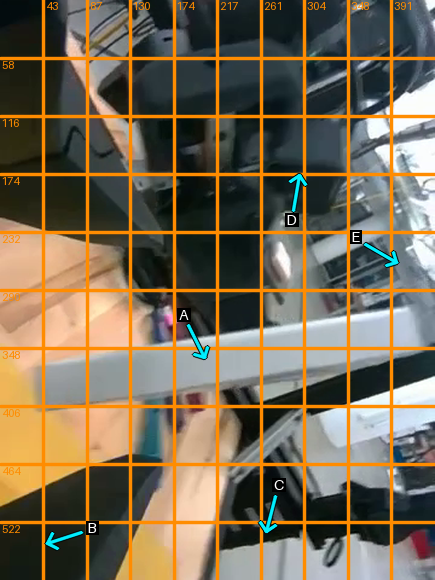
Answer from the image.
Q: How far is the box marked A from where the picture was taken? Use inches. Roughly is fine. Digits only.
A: 4
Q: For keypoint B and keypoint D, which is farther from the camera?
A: keypoint D
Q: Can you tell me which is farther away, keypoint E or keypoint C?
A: keypoint E
